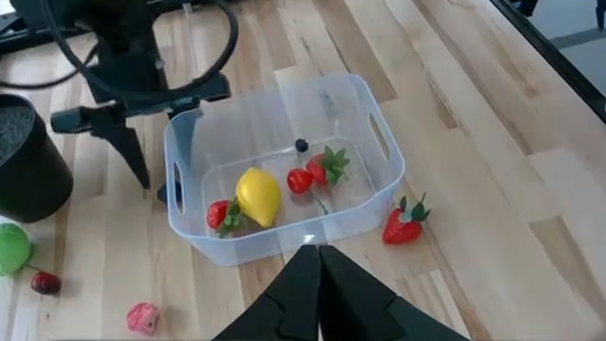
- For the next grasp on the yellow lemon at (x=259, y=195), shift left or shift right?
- left
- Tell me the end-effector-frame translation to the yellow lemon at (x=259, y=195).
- left 1.5 inches; down 2.5 inches; forward 9.5 inches
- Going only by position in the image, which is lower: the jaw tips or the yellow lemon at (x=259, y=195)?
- the jaw tips
